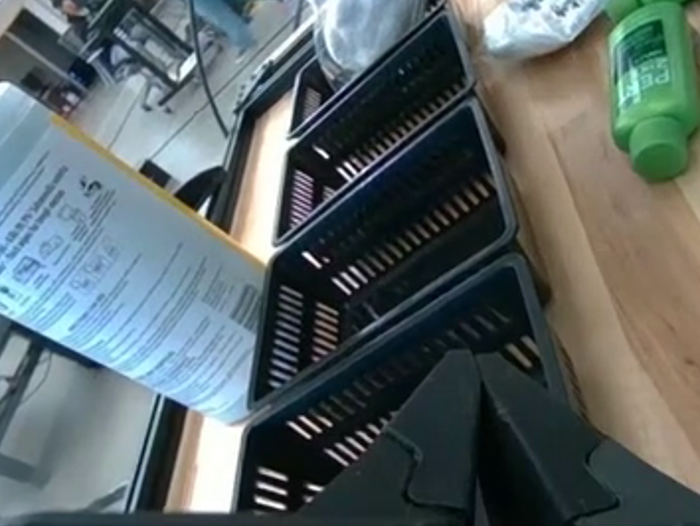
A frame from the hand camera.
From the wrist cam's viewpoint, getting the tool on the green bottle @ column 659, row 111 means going up.
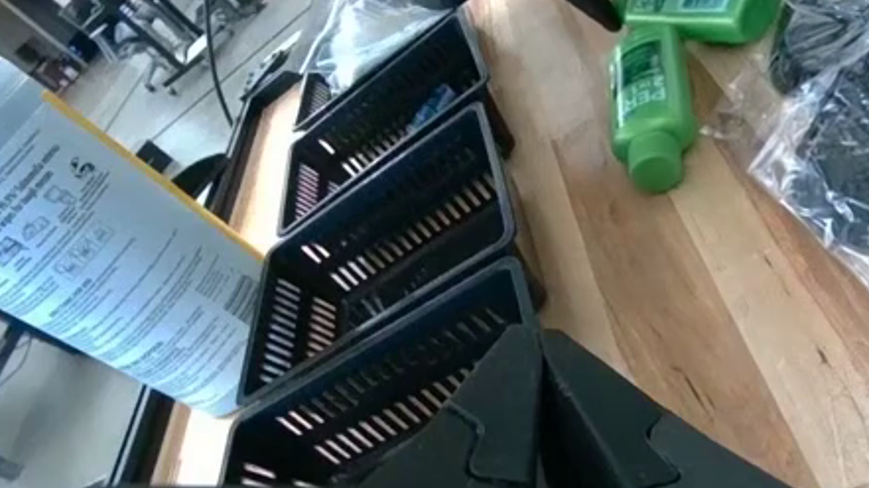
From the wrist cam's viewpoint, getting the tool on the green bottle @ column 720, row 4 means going up.
